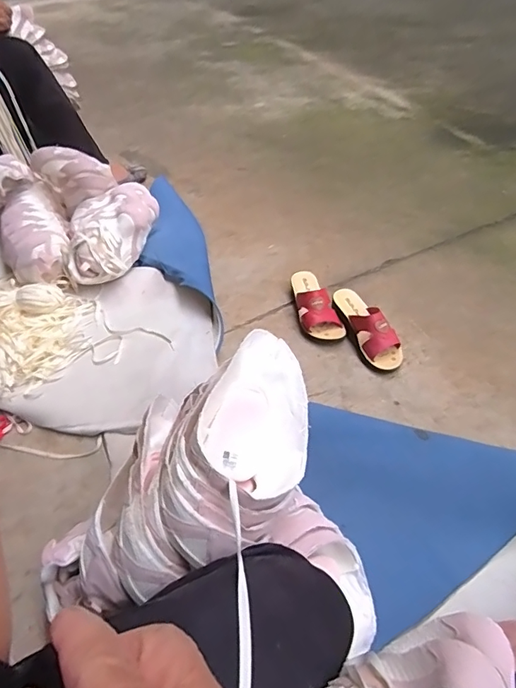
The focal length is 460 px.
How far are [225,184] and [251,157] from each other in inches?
7.42

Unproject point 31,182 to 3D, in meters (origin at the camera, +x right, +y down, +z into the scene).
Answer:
(-0.592, -0.422, 1.207)

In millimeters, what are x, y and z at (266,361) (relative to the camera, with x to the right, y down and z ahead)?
(11, 23, 614)

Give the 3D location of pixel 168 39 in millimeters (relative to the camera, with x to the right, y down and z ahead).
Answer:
(-473, -1611, 2446)

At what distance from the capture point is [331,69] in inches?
84.29

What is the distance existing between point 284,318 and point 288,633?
77.8 centimetres

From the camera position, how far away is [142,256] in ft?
3.851

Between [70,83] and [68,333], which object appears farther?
[70,83]

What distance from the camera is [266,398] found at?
1.985 feet

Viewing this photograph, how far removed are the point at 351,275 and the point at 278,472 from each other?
0.718 metres

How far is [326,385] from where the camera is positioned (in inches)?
37.48

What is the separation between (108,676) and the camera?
0.405 ft

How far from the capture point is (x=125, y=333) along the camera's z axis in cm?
102.8

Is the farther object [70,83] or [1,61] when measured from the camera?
[70,83]

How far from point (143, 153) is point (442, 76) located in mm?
1387

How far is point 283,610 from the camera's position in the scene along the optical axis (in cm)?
37.4

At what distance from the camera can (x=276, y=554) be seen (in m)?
0.440

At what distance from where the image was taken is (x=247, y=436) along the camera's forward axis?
0.597 metres

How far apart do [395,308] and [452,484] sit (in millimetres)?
489

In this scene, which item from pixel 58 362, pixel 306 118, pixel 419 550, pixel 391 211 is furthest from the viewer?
pixel 306 118

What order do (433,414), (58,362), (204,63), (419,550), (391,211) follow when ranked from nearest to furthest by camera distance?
1. (419,550)
2. (433,414)
3. (58,362)
4. (391,211)
5. (204,63)

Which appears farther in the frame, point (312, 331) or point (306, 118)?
point (306, 118)

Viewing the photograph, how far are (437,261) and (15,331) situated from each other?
1042 millimetres
